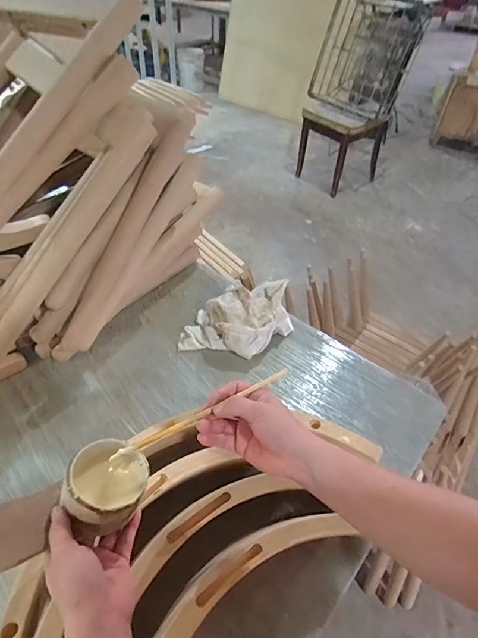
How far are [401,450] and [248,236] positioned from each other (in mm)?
1886

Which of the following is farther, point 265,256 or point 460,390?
point 265,256

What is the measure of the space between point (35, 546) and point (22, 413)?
1.133 ft

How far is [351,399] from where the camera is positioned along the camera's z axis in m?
0.728

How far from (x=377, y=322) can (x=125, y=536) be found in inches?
48.07

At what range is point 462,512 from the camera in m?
0.359

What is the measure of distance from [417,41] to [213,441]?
2.682m

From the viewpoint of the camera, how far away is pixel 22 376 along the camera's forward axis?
74.0 cm

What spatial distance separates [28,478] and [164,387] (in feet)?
0.814

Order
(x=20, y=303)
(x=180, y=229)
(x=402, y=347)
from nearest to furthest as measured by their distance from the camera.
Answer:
(x=20, y=303) < (x=180, y=229) < (x=402, y=347)

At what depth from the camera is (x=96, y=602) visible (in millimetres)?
338

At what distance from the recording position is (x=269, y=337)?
786 millimetres

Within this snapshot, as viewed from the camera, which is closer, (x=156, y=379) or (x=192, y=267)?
(x=156, y=379)

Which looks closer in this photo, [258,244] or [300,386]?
[300,386]

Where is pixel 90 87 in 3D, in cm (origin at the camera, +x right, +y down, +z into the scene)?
(-21.6, -33.6, 59.5)

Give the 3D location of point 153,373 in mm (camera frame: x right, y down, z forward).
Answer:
(-158, 101, 756)

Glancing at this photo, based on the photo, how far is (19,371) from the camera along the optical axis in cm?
74.4

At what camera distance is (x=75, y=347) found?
698 millimetres

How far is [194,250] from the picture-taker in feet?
3.189

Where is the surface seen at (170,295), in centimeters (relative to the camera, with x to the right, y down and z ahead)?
(-15.3, -5.2, 91.1)

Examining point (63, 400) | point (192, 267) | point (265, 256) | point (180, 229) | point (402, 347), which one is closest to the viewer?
point (63, 400)

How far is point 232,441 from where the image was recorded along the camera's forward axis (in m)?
0.459
